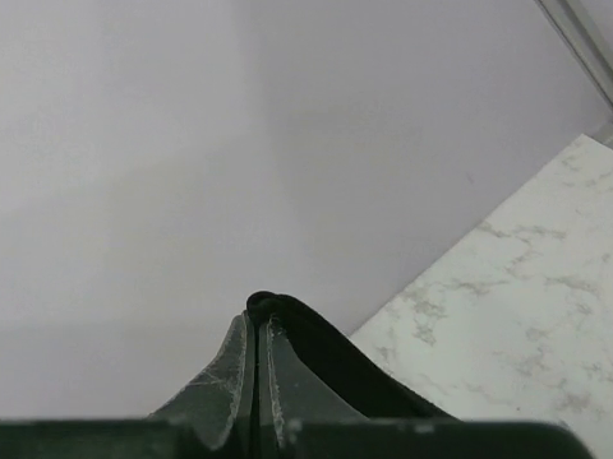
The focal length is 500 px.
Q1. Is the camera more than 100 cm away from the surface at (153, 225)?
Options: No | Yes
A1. No

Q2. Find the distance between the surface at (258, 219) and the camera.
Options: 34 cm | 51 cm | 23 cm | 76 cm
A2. 76 cm

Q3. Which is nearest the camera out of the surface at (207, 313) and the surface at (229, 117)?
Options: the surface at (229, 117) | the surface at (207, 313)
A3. the surface at (229, 117)

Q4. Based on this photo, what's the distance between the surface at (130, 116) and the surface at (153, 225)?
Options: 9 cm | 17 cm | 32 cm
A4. 17 cm

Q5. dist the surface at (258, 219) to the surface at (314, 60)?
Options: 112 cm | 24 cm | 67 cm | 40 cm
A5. 24 cm

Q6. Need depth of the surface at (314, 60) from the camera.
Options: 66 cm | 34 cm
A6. 66 cm

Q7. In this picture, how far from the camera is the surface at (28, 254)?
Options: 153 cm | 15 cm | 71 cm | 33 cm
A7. 71 cm

